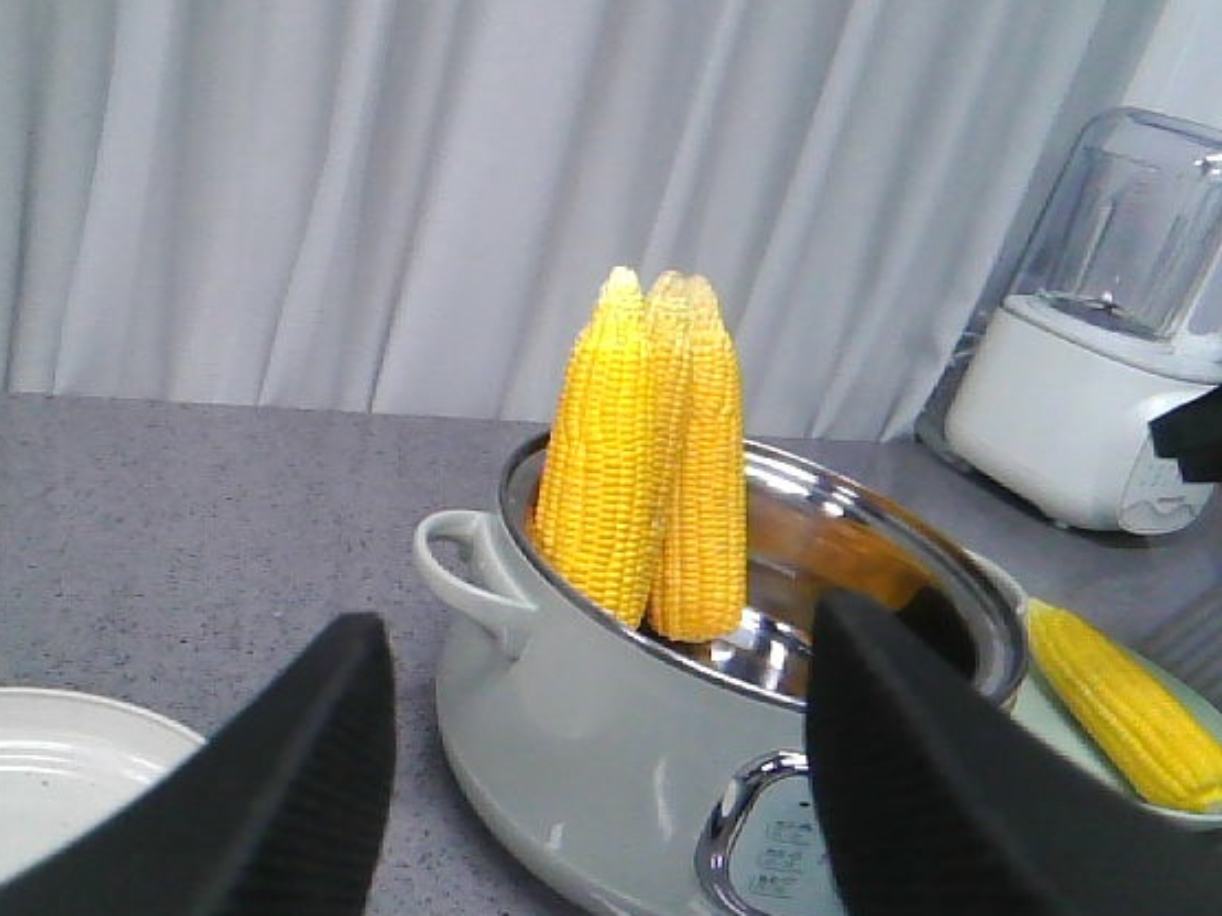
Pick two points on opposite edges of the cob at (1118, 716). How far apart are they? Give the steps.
Real size ≈ 5.4 cm
Edges: (1094, 739), (1157, 680)
Apparent size = √((1157 − 1094)² + (739 − 680)²) = 86 px
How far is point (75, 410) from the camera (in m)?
0.702
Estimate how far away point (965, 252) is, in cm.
101.7
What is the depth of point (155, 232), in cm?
69.7
